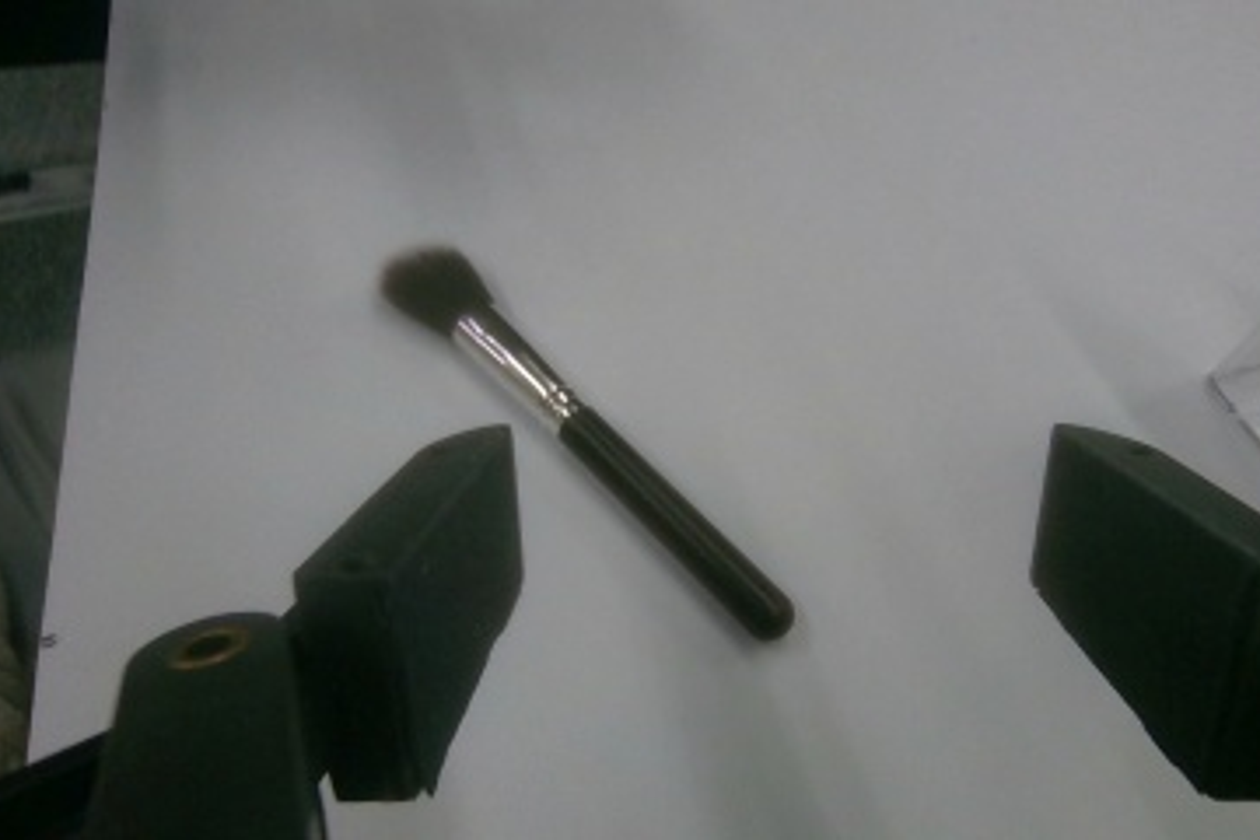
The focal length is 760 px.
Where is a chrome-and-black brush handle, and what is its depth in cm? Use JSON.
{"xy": [701, 551], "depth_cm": 18.2}
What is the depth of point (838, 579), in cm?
18.5
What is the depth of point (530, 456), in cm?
19.8
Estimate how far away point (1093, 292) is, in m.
0.245
